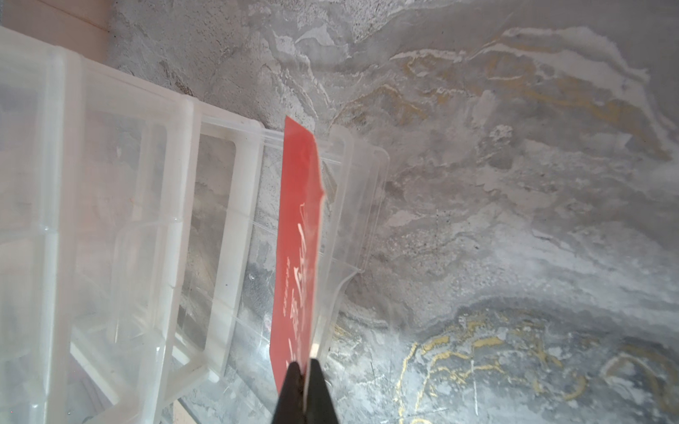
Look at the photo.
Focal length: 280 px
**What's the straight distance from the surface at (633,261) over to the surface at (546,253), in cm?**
2.7 cm

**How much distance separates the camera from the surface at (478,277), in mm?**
159 mm

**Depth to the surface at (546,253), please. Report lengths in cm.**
14.5 cm

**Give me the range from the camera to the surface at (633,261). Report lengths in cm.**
13.1 cm

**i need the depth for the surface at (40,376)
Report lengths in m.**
0.115 m

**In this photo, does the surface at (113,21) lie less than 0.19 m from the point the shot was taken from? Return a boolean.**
False

